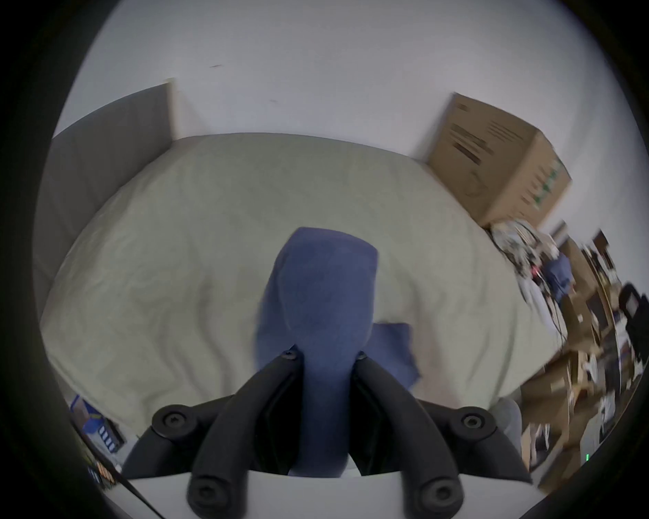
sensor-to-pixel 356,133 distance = 89.8 cm
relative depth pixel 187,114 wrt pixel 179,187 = 24.1 cm
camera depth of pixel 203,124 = 76.1 cm
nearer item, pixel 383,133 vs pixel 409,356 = pixel 409,356
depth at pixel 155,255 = 30.5 cm
